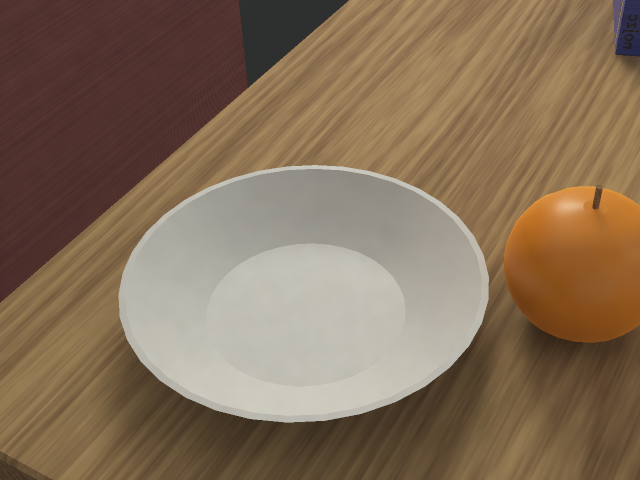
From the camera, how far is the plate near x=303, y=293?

412 mm.

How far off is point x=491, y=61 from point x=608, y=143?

101 mm.

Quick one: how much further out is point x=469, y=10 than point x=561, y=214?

249 mm.

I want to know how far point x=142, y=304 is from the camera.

388 mm.

